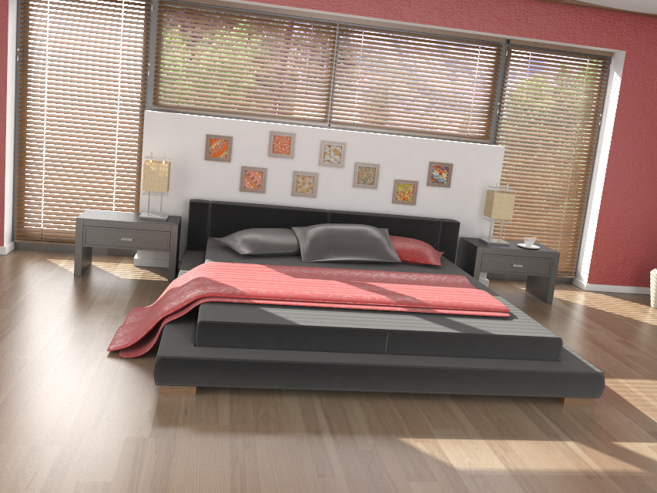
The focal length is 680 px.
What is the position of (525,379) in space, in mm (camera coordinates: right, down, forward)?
(962, 648, 3329)

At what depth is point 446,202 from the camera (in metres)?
5.65

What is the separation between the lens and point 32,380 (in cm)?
312

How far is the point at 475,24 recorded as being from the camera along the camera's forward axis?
549 cm

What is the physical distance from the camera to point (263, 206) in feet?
17.3

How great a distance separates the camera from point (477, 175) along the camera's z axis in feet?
18.5

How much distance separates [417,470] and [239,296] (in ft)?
4.42

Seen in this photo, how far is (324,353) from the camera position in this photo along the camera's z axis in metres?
3.27

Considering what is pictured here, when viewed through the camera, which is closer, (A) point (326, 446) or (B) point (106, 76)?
(A) point (326, 446)

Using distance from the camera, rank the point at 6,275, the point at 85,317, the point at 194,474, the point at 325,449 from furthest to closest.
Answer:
the point at 6,275 → the point at 85,317 → the point at 325,449 → the point at 194,474

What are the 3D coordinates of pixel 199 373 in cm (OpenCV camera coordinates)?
(-58, 57, 307)

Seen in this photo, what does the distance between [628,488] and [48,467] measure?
217 centimetres

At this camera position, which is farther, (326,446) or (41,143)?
(41,143)

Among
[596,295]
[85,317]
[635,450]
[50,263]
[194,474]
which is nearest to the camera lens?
[194,474]

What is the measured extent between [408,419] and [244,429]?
750 millimetres

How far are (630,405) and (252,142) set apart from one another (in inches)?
128

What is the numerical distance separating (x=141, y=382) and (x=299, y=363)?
2.44 ft

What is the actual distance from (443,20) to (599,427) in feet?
11.5

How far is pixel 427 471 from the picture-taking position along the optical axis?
264 cm

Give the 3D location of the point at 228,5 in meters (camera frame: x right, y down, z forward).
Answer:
(-0.78, -1.89, 5.33)

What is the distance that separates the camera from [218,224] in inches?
206

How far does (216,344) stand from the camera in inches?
127

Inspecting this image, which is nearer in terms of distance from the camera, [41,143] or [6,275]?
[6,275]
